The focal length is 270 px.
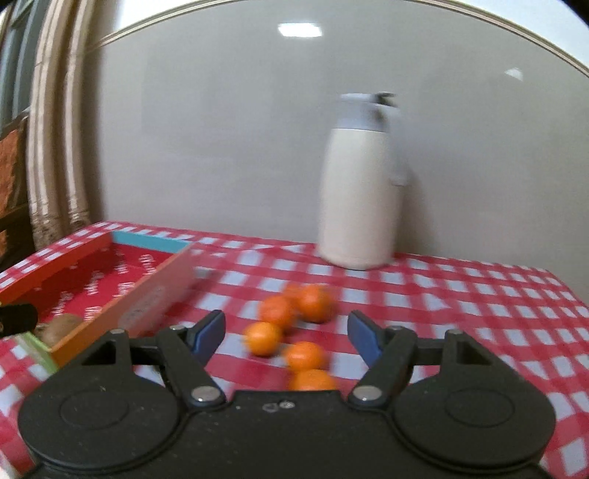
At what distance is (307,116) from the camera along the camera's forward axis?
46.7cm

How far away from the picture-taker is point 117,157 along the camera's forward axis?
592 mm

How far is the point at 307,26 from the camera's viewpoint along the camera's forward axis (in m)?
0.398

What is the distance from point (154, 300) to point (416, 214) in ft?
1.517

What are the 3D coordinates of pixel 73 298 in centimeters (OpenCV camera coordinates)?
(-28.9, 6.5, 28.5)

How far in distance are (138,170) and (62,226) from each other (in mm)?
293

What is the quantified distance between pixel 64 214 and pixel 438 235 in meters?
0.931

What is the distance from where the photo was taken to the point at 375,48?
0.388m

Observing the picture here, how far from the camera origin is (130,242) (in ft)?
1.213

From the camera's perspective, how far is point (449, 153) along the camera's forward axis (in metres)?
0.427

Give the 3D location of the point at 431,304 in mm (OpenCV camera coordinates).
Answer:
(187, 71, 316)

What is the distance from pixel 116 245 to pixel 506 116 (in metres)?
0.748

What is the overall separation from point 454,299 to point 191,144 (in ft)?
1.863

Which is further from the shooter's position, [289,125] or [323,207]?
[289,125]

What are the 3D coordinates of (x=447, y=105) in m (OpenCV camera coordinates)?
(0.298, -0.267, 0.396)

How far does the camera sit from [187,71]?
0.477m

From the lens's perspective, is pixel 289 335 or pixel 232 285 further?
pixel 232 285

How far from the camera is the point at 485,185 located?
0.427 meters

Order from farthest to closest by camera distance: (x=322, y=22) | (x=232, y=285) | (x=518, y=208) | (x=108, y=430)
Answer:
1. (x=518, y=208)
2. (x=322, y=22)
3. (x=232, y=285)
4. (x=108, y=430)

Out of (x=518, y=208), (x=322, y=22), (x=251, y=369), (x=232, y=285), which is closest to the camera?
(x=251, y=369)

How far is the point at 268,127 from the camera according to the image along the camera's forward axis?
491 mm

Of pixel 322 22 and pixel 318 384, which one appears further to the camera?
pixel 322 22

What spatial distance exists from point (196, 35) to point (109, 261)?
499mm
